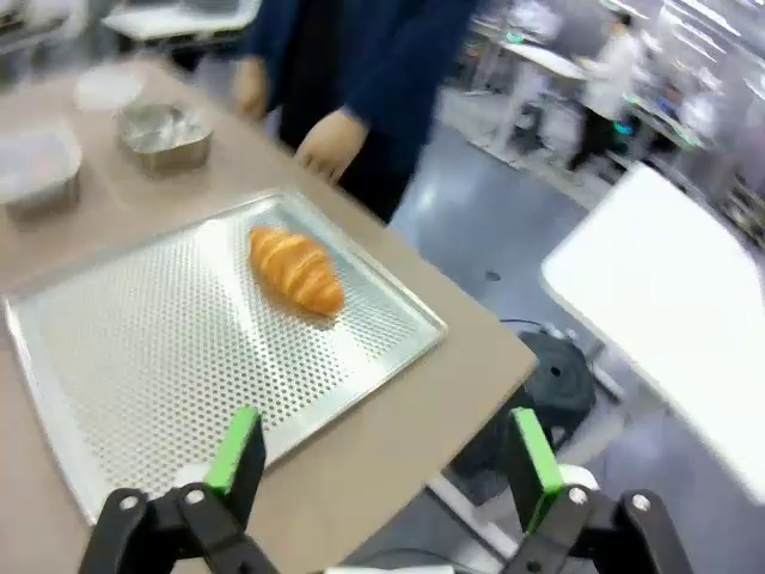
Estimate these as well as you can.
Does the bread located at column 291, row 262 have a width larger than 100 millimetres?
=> No
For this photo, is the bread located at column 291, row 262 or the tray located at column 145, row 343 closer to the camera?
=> The tray
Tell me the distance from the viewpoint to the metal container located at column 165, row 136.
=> 641 millimetres
